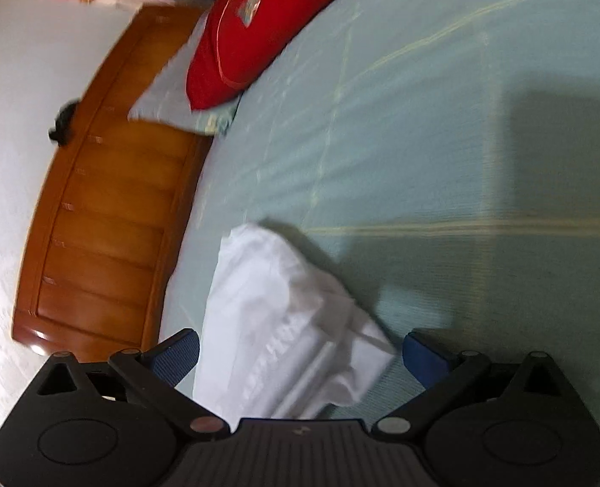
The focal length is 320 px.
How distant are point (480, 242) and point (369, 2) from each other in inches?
12.60

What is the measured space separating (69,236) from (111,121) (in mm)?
419

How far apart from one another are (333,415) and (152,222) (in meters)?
0.965

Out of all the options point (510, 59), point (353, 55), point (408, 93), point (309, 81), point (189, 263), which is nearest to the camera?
point (510, 59)

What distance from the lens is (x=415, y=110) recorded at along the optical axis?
176 mm

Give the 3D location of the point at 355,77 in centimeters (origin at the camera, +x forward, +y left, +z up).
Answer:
(25.9, -5.0, 15.3)

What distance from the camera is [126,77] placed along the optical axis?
93.3 centimetres

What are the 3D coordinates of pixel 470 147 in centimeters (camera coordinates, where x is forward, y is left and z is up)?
(13.3, -8.2, 4.8)

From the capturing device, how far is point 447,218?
0.138 metres

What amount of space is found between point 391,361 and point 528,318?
0.234 feet

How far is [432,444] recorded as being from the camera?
0.047m

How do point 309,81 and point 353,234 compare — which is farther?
point 309,81

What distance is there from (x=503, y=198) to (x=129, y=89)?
121.7 cm

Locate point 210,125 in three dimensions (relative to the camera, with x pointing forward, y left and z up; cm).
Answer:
(89.3, 27.3, 36.1)

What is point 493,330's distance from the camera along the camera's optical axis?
0.334 ft

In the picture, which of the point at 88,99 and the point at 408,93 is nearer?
the point at 408,93

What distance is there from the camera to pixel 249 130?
0.568 m

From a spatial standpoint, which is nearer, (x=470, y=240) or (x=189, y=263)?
(x=470, y=240)

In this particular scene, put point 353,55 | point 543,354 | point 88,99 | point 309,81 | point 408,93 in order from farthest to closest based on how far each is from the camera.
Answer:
point 88,99 > point 309,81 > point 353,55 > point 408,93 > point 543,354

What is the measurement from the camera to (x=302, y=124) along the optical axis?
334 mm

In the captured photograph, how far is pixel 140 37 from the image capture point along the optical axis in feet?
3.117

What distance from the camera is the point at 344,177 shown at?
0.228 metres

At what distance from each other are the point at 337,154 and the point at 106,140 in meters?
1.003
